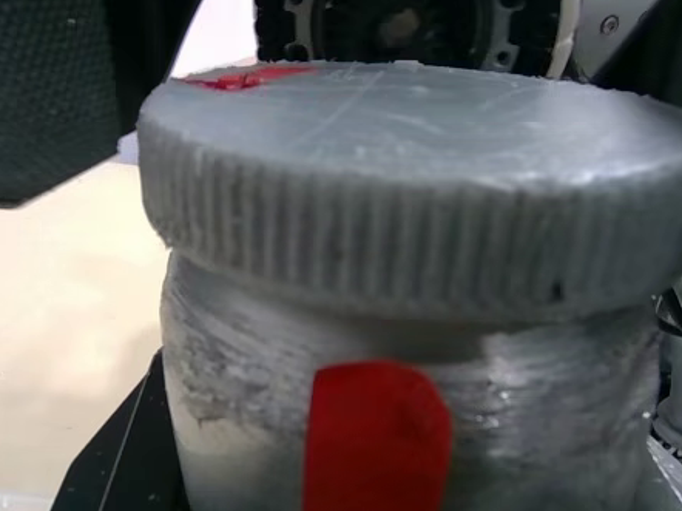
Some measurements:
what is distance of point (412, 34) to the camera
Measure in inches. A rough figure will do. Its depth is about 5 in.
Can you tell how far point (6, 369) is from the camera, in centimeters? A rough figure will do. Approximately 32 cm.
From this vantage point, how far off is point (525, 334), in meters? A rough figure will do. Around 0.06 m.
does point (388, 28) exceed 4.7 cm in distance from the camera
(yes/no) yes
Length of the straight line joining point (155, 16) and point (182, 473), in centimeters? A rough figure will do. 7 cm or so.
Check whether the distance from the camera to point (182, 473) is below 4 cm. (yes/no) no
